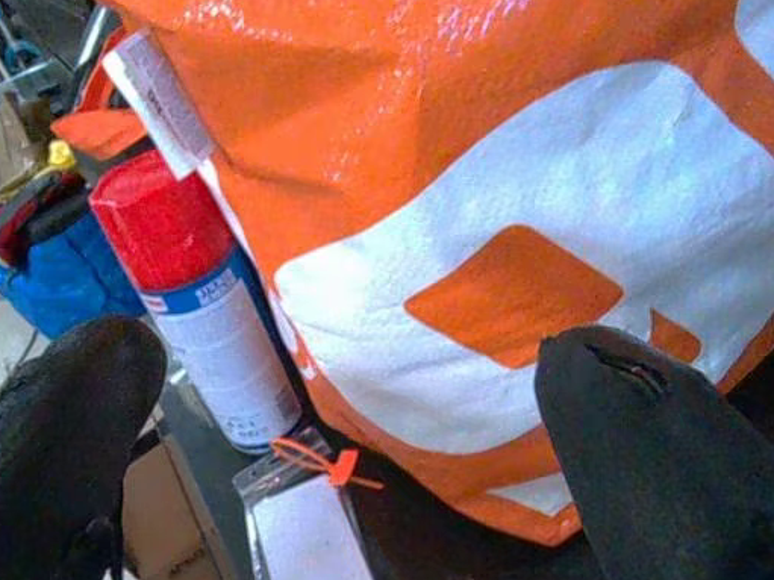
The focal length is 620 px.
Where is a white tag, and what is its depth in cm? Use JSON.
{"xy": [138, 68], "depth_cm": 18.0}
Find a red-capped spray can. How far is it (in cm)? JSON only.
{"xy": [179, 253], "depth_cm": 26.7}
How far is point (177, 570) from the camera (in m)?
0.784
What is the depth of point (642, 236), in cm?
20.9
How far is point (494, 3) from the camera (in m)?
0.156
